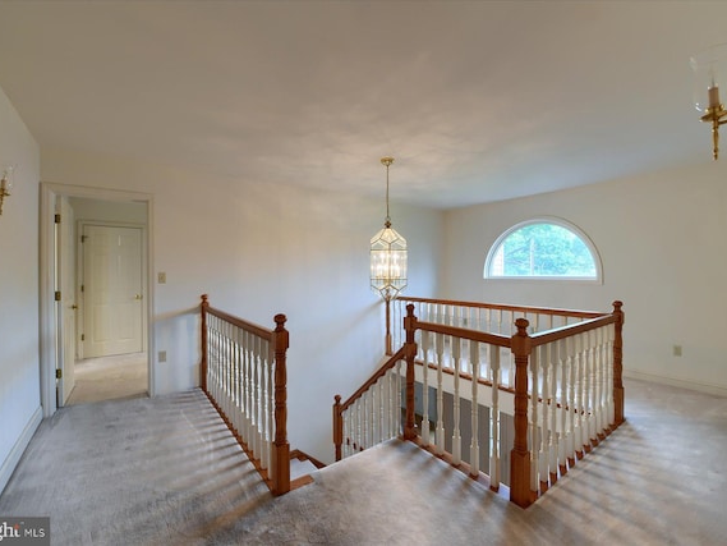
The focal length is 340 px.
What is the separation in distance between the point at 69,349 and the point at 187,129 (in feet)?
8.72

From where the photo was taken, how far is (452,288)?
19.6 ft

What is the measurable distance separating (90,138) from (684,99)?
438cm

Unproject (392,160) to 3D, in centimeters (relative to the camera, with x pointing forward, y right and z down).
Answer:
(331, 29, -110)

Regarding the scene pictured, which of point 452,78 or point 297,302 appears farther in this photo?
point 297,302

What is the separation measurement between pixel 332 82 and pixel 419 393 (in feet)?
14.5

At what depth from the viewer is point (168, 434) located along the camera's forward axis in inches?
103

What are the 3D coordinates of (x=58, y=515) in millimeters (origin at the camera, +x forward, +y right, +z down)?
(1758, -1547, 1231)

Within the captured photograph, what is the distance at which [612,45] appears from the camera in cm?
164

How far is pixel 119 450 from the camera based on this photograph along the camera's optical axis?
2384 millimetres

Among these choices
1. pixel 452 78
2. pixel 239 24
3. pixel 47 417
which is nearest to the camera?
pixel 239 24

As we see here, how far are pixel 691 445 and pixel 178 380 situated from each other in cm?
444

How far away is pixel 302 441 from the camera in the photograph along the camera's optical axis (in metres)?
4.49

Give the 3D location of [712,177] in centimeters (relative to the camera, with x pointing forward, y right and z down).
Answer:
(339, 357, -98)

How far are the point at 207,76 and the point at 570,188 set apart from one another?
14.4ft

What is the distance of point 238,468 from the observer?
2169 mm

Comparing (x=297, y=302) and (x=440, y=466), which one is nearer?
(x=440, y=466)

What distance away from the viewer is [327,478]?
201 cm

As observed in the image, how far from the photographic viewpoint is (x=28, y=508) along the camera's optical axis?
1.82 meters

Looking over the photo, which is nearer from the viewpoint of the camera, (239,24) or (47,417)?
(239,24)

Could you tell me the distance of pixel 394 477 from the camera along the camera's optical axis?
6.58ft

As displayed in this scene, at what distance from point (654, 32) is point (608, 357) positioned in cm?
216

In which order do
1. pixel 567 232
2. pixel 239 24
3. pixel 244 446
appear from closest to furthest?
pixel 239 24
pixel 244 446
pixel 567 232
